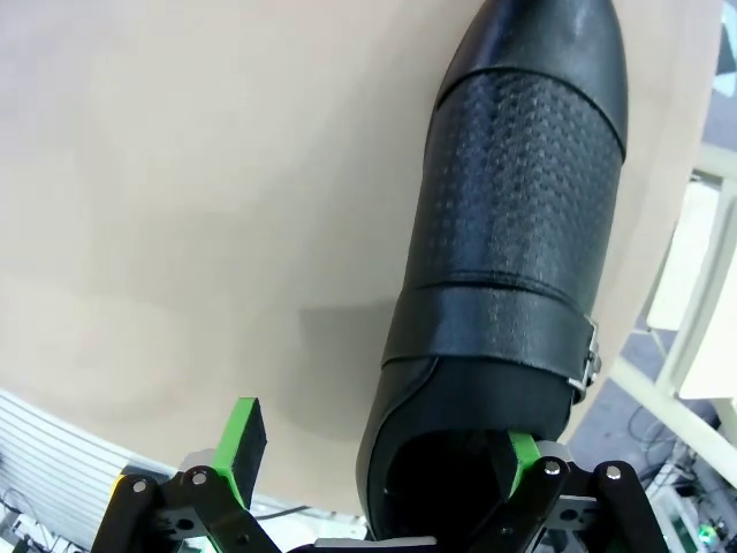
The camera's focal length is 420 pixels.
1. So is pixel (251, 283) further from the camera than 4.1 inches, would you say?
Yes.
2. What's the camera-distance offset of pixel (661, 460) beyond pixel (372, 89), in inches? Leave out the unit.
49.5
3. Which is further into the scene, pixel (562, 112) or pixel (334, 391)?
pixel (334, 391)
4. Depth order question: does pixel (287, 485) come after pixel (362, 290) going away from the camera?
Yes.
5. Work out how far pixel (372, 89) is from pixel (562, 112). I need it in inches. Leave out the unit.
3.2
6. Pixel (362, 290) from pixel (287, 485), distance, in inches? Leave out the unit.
6.3
